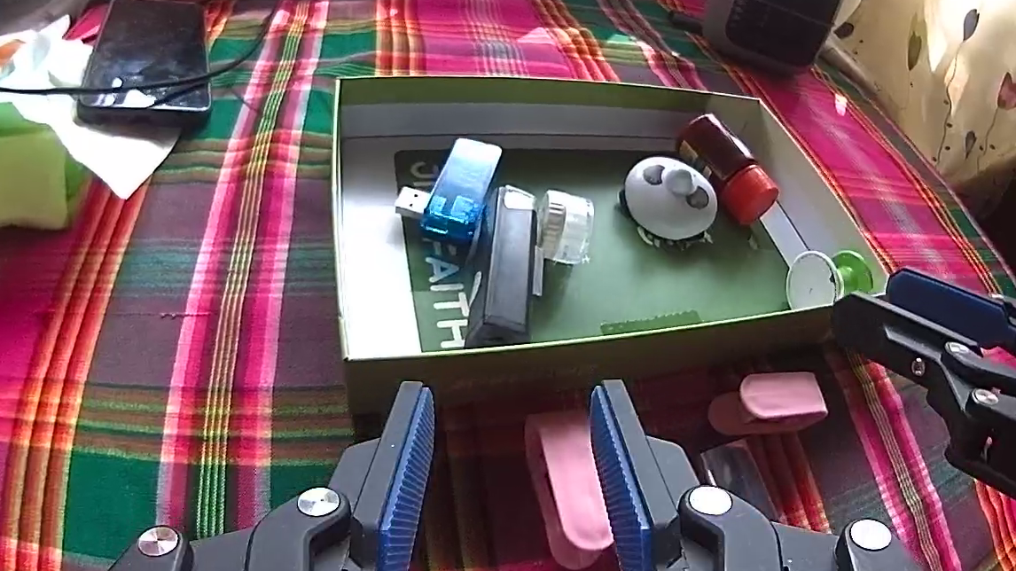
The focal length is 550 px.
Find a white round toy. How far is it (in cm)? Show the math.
Position in the image: (669, 195)
Edge pixels: (624, 179), (713, 223)
Size in pixels = √((713 − 624)² + (223 − 179)²) = 99 px
Actual size ≈ 4.7 cm
Depth = focal length × actual size / size in pixels = 550 × 4.7 / 99 = 26.1 cm
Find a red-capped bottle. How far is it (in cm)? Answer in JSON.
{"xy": [727, 168], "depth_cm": 25.4}
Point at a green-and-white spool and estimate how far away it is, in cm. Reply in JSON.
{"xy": [829, 275], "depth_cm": 21.0}
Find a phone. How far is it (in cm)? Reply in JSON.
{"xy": [146, 62], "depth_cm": 24.4}
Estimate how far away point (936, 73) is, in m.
0.482
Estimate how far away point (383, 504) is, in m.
0.078
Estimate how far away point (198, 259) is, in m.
0.195
